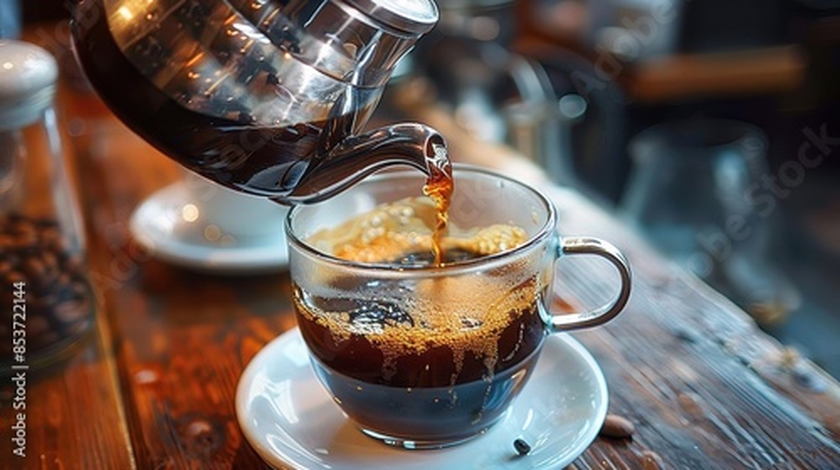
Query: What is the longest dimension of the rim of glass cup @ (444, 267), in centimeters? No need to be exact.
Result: Maybe 9 centimetres.
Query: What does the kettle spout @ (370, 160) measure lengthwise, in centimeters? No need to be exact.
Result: That's around 6 centimetres.
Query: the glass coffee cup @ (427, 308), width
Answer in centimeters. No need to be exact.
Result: That'd be about 9 centimetres.
